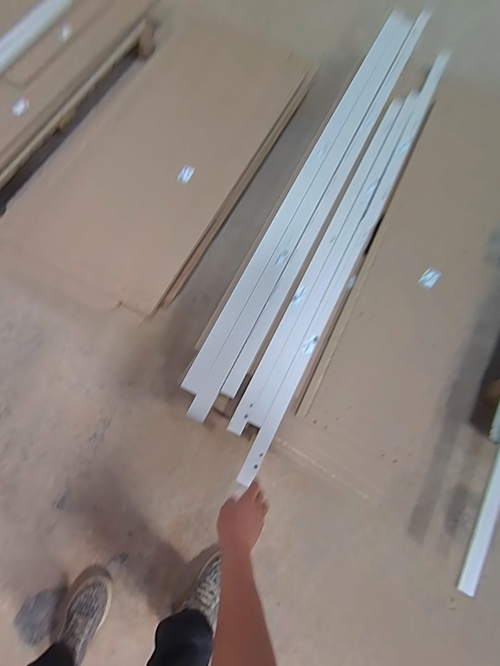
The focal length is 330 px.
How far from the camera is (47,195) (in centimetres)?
117.3

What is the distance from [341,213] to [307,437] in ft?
2.366

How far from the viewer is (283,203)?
3.618 feet

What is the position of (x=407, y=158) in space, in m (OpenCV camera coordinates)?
(0.553, -0.612, 1.166)

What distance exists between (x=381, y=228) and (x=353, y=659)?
1.248 m

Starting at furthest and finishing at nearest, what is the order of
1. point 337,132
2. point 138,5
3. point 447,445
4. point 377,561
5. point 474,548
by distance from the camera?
point 138,5
point 337,132
point 447,445
point 377,561
point 474,548

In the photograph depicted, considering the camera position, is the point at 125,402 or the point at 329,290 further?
the point at 125,402

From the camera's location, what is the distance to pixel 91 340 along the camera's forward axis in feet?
3.811

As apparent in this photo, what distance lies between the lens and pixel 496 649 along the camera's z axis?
929mm

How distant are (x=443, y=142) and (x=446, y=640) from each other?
152.3 centimetres

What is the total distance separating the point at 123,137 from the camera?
1265 millimetres

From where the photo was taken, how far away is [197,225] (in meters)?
1.138

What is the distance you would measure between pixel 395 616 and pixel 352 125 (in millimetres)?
1572

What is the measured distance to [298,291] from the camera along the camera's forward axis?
3.314ft

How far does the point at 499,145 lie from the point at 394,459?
1.113 m

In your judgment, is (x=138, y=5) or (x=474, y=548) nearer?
(x=474, y=548)

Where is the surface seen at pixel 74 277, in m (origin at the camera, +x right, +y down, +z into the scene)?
(-0.622, -0.195, 1.174)

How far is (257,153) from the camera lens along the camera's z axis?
1252 mm

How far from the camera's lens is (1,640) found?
0.904m

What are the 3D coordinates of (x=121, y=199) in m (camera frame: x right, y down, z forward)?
(-0.456, -0.471, 1.175)

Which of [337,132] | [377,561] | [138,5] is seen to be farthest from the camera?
[138,5]

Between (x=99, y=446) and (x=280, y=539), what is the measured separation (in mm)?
631

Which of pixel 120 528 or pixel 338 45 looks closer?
pixel 120 528
